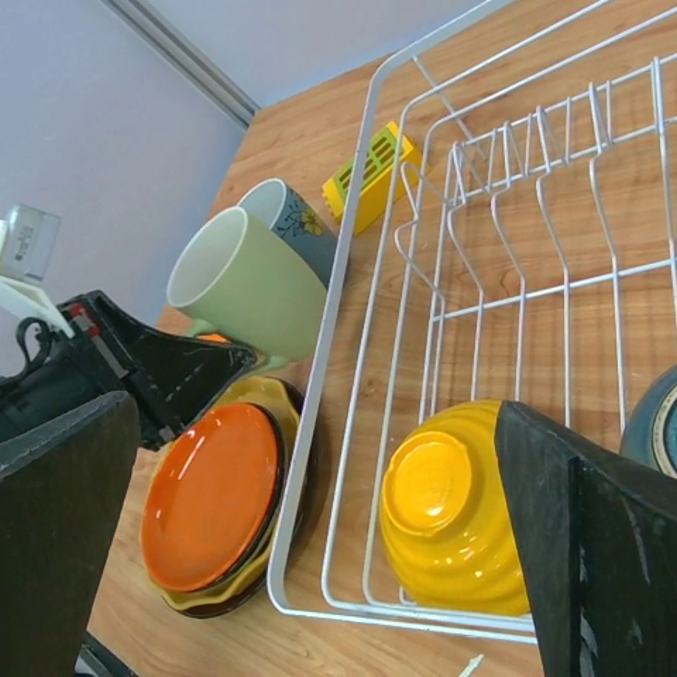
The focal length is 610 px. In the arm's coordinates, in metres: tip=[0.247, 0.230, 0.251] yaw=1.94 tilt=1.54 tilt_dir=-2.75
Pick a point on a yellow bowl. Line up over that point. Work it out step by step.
Yellow bowl: pixel (446, 518)
Spot straight below the gripper: (642, 600)
Offset right in the image ≈ -0.060 m
Offset up in the image ≈ 0.033 m
Image right, in the arm's axes = (cos(yaw), sin(yaw)) = (cos(1.94), sin(1.94)) = (-0.361, 0.933)
Image up, in the arm's axes = (-sin(yaw), cos(yaw)) = (-0.933, -0.361)
Move = offset right × image right + offset up × image up = -0.060 × (-0.361, 0.933) + 0.033 × (-0.933, -0.361) = (-0.009, -0.068) m
Goal = tip + move = (0.247, 0.230) + (-0.009, -0.068) = (0.238, 0.162) m
Distance to move = √((-0.009)² + (-0.068)²) = 0.069 m
Lined up before the move (within 0.02 m)? 0.069 ≥ 0.02, so no
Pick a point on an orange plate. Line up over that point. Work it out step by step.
Orange plate: pixel (217, 471)
Spot straight below the gripper: (642, 600)
Offset right in the image ≈ -0.287 m
Offset up in the image ≈ 0.137 m
Image right, in the arm's axes = (cos(yaw), sin(yaw)) = (cos(1.94), sin(1.94)) = (-0.361, 0.933)
Image up, in the arm's axes = (-sin(yaw), cos(yaw)) = (-0.933, -0.361)
Move = offset right × image right + offset up × image up = -0.287 × (-0.361, 0.933) + 0.137 × (-0.933, -0.361) = (-0.024, -0.317) m
Goal = tip + move = (0.247, 0.230) + (-0.024, -0.317) = (0.223, -0.087) m
Distance to move = √((-0.024)² + (-0.317)²) = 0.318 m
Lined up before the move (within 0.02 m)? 0.318 ≥ 0.02, so no
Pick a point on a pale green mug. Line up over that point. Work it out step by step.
Pale green mug: pixel (250, 292)
Spot straight below the gripper: (642, 600)
Offset right in the image ≈ -0.148 m
Offset up in the image ≈ 0.186 m
Image right, in the arm's axes = (cos(yaw), sin(yaw)) = (cos(1.94), sin(1.94)) = (-0.361, 0.933)
Image up, in the arm's axes = (-sin(yaw), cos(yaw)) = (-0.933, -0.361)
Move = offset right × image right + offset up × image up = -0.148 × (-0.361, 0.933) + 0.186 × (-0.933, -0.361) = (-0.120, -0.205) m
Goal = tip + move = (0.247, 0.230) + (-0.120, -0.205) = (0.127, 0.025) m
Distance to move = √((-0.120)² + (-0.205)²) = 0.238 m
Lined up before the move (within 0.02 m)? 0.238 ≥ 0.02, so no
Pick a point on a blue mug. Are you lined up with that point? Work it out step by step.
Blue mug: pixel (275, 205)
Spot straight below the gripper: (642, 600)
Offset right in the image ≈ -0.180 m
Offset up in the image ≈ 0.333 m
Image right, in the arm's axes = (cos(yaw), sin(yaw)) = (cos(1.94), sin(1.94)) = (-0.361, 0.933)
Image up, in the arm's axes = (-sin(yaw), cos(yaw)) = (-0.933, -0.361)
Move = offset right × image right + offset up × image up = -0.180 × (-0.361, 0.933) + 0.333 × (-0.933, -0.361) = (-0.246, -0.288) m
Goal = tip + move = (0.247, 0.230) + (-0.246, -0.288) = (0.001, -0.058) m
Distance to move = √((-0.246)² + (-0.288)²) = 0.379 m
Lined up (within 0.02 m)? 0.379 ≥ 0.02, so no
